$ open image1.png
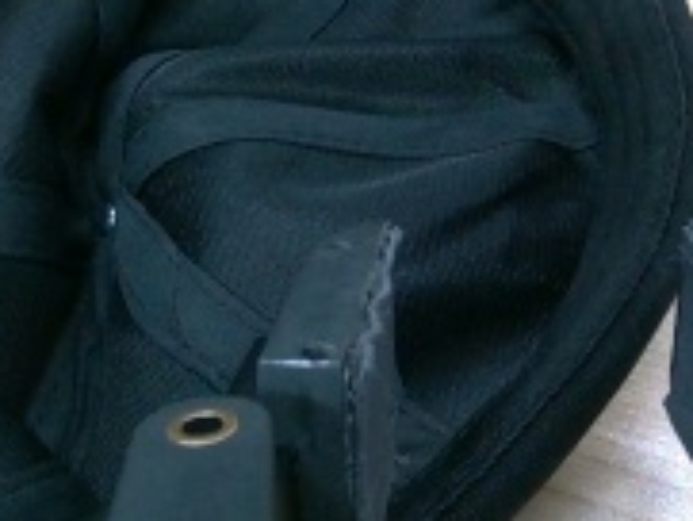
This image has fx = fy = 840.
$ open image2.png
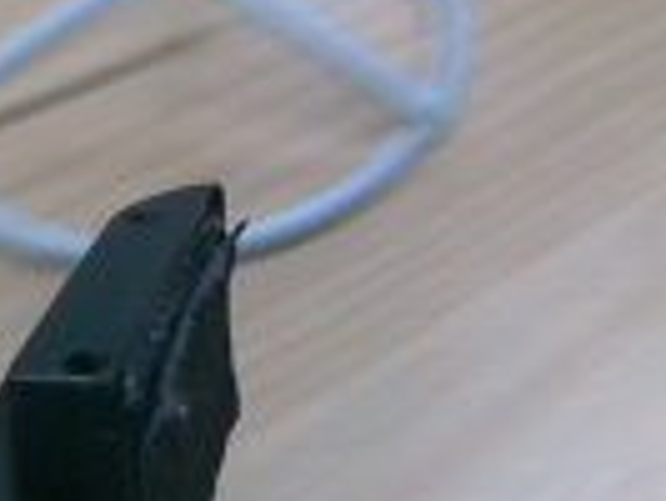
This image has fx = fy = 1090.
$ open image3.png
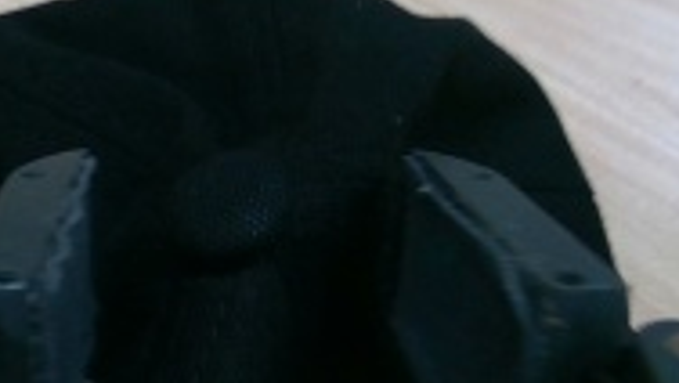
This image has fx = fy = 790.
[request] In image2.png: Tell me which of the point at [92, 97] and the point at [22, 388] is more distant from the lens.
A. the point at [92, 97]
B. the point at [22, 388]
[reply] A. the point at [92, 97]
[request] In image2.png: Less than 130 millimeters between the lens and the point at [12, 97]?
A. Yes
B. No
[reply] B. No
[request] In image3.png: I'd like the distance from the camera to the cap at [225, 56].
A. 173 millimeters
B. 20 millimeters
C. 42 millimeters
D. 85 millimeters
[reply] A. 173 millimeters
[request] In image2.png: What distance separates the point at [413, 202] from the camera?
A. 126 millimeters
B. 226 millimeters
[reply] B. 226 millimeters
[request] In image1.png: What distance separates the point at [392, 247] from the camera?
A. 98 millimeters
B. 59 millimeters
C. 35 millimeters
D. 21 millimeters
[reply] A. 98 millimeters
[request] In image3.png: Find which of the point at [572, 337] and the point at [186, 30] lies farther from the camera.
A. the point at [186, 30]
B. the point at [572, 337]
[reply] A. the point at [186, 30]
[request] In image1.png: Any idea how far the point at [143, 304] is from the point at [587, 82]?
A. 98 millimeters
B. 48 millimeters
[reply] A. 98 millimeters
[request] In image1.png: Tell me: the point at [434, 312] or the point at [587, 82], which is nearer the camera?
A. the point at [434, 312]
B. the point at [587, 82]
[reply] A. the point at [434, 312]
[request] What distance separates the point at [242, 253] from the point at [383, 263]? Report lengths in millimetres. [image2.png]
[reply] 28 millimeters
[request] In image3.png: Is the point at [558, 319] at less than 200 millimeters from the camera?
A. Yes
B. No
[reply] A. Yes
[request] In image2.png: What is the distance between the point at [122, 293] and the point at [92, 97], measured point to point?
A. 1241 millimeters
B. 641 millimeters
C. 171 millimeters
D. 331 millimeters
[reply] C. 171 millimeters
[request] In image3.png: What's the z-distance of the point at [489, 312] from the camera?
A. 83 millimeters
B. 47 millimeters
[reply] A. 83 millimeters
